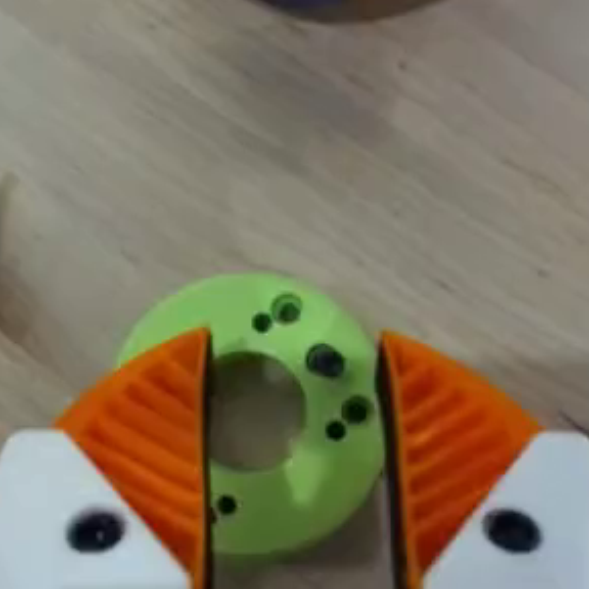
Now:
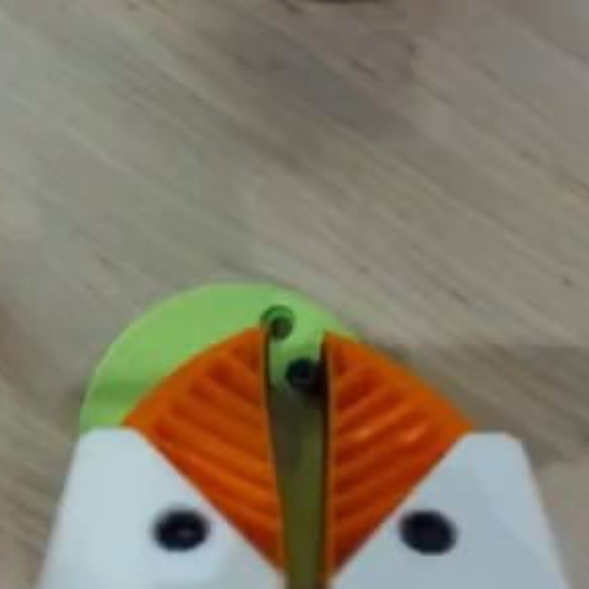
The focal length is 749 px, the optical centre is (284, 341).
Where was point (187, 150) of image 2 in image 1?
[201, 155]
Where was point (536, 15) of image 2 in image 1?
[515, 36]
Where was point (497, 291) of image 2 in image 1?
[479, 282]
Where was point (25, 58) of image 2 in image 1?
[56, 72]
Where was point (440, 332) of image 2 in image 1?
[428, 318]
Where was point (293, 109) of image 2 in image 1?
[297, 119]
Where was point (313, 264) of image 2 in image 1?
[314, 257]
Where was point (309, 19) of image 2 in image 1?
[312, 39]
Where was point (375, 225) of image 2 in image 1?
[370, 223]
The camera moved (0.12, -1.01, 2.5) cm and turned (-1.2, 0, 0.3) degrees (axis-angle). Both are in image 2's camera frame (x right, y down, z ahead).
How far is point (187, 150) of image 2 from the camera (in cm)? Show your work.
Same point in image 1: (201, 155)
Lens distortion: small
Without the rotation = (201, 155) rotated by (1.2, 0, -0.3) degrees = (200, 139)
Disparity in x = 200 - 187 = 13 px
Pixels from centre = 200 - 284 = -84 px
Depth = (focal length * move right - pixels from centre * move ahead) / disparity = (749 * 0.12 - (-84) * 2.5) / 13 = (89.88 - (-210)) / 13 = 299.88 / 13 = 23.1 cm
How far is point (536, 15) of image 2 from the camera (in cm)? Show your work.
Same point in image 1: (515, 36)
Lens distortion: small
Without the rotation = (515, 36) rotated by (1.2, 0, -0.3) degrees = (515, 16)
Disparity in x = 515 - 536 = -21 px
Pixels from centre = 515 - 284 = 231 px
Depth = (focal length * move right - pixels from centre * move ahead) / disparity = (749 * 0.12 - 231 * 2.5) / (-21) = (89.88 - 577.5) / (-21) = -487.62 / (-21) = 23.2 cm
